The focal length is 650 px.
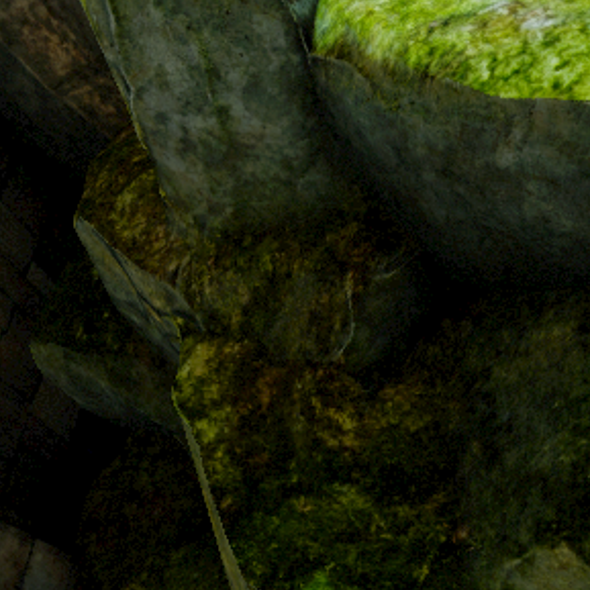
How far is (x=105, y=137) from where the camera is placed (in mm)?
4585

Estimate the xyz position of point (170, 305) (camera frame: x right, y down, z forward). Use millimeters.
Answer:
(-613, 63, 3292)

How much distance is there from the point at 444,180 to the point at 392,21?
541 millimetres

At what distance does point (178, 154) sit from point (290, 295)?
78 centimetres

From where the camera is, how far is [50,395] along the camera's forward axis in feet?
21.6

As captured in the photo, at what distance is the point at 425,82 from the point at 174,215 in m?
1.51

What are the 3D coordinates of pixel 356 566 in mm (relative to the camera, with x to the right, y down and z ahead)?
(236, 1038, 2405)

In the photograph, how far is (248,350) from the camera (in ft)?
9.65

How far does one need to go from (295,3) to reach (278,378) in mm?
1479

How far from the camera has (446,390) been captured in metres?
2.63

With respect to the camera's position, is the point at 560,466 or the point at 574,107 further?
the point at 560,466

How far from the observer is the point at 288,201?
2.84 m

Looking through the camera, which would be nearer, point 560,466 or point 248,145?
point 560,466

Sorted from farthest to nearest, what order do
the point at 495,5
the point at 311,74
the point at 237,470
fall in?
the point at 237,470 → the point at 311,74 → the point at 495,5

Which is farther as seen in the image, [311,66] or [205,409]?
[205,409]

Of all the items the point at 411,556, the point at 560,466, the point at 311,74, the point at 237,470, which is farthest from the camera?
the point at 237,470

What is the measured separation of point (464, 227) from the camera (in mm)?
2304

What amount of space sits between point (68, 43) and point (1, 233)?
279 cm

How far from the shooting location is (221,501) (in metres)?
2.65

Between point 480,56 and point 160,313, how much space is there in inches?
84.5

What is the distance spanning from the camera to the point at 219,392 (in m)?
2.88

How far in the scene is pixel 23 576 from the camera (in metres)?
4.09

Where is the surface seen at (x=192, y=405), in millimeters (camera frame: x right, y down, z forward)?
(-444, 495, 2873)
